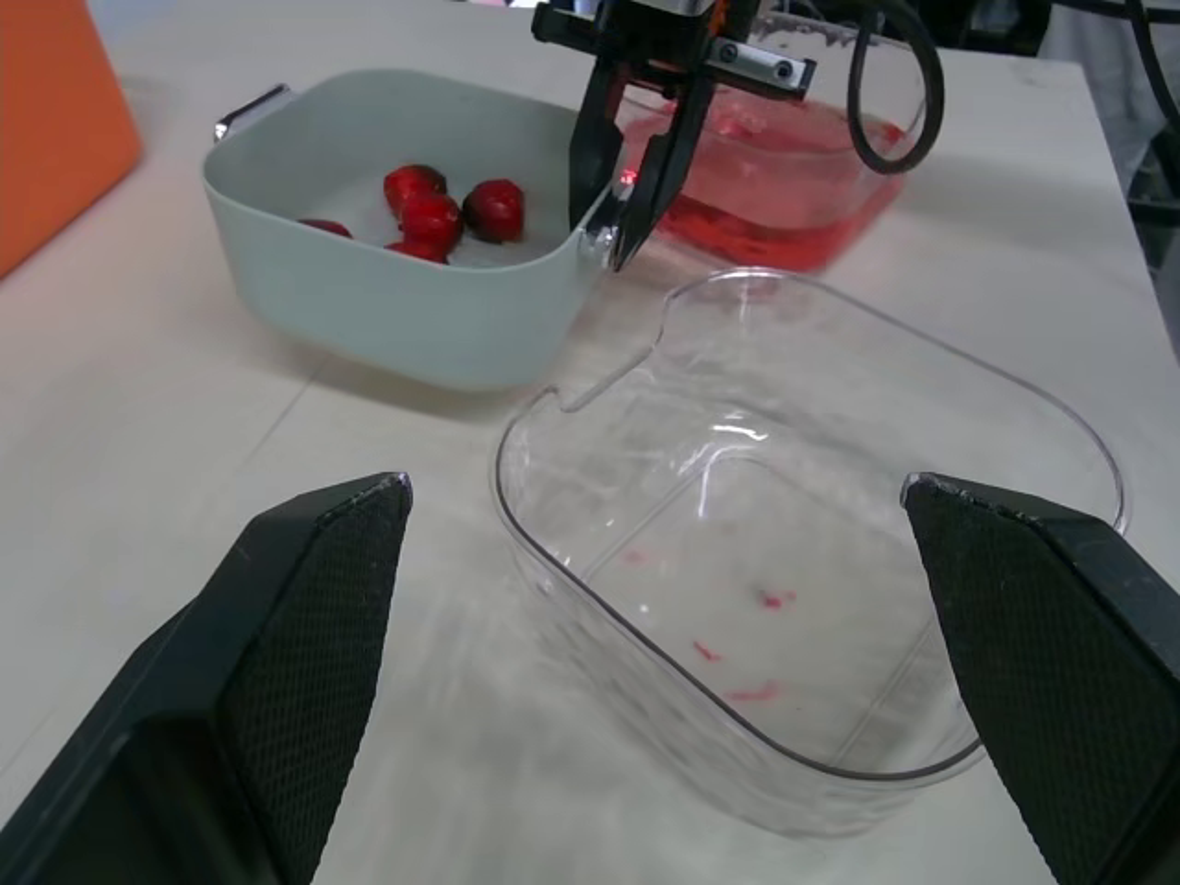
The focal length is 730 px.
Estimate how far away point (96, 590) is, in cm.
26.4
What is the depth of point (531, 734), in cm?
22.7
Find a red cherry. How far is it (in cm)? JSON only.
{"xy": [493, 207], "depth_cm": 35.9}
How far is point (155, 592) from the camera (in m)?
0.263
